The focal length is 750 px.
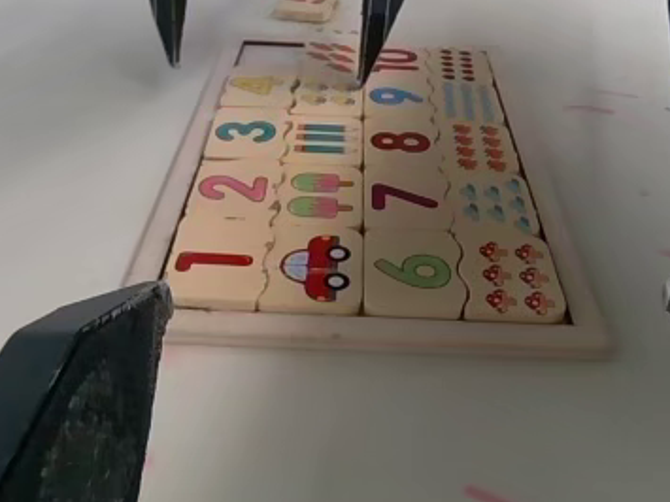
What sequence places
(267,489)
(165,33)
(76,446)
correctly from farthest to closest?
(165,33), (267,489), (76,446)

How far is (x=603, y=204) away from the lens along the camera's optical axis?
0.252 metres

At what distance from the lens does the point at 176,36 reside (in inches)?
11.96

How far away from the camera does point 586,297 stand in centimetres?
21.0

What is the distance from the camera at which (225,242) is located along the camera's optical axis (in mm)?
221

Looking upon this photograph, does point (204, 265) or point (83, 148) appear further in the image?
point (83, 148)

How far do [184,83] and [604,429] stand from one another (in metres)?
0.217

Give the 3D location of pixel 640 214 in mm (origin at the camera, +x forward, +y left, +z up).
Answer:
(248, -104, 13)

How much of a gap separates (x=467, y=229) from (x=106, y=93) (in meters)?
0.163

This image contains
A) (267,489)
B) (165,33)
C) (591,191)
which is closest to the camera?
(267,489)

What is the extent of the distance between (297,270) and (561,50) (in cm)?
21.8

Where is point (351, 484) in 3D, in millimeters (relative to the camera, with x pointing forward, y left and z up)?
(161, -4, -50)

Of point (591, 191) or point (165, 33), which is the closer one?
point (591, 191)

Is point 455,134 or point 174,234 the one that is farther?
point 455,134

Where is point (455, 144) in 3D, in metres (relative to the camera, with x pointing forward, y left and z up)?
(0.272, -0.045, 0.040)

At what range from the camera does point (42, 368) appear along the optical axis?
0.069 m

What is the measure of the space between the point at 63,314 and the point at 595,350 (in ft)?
0.498

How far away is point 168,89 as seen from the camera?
1.004ft

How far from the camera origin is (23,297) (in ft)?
0.665

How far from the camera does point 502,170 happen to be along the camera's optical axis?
25.9 centimetres

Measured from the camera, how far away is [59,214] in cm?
23.4

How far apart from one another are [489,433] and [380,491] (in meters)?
0.031

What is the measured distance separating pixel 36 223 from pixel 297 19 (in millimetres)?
197
